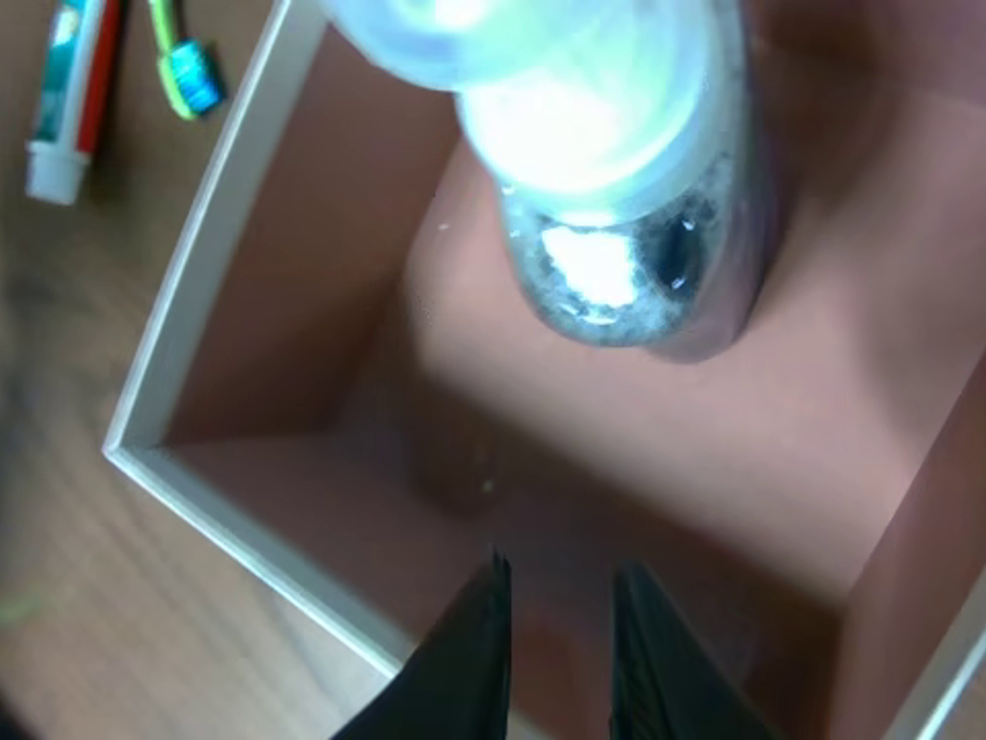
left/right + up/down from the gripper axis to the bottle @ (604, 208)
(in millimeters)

Right 7 millimeters and up 50 millimeters

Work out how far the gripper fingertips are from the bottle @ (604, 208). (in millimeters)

62 millimeters

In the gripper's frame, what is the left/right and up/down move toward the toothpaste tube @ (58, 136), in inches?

Left 8.7 inches and up 1.7 inches

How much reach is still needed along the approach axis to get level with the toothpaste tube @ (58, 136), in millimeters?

230 millimeters

